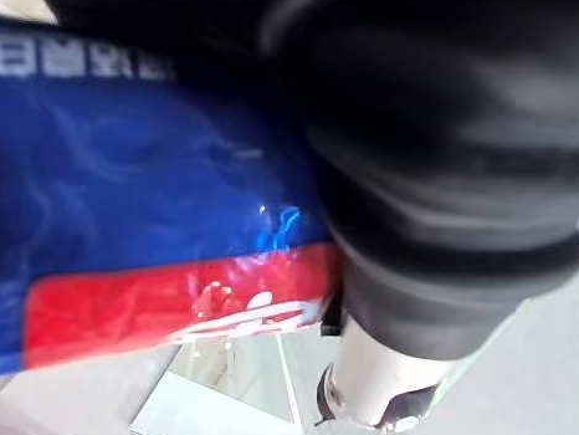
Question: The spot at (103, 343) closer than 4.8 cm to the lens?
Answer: No

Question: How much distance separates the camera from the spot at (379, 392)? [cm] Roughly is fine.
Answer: 10

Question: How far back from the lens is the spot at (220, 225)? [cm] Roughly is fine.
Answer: 7

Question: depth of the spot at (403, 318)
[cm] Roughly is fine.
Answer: 8

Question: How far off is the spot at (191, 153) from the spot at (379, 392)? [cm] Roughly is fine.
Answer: 8

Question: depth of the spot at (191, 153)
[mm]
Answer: 70

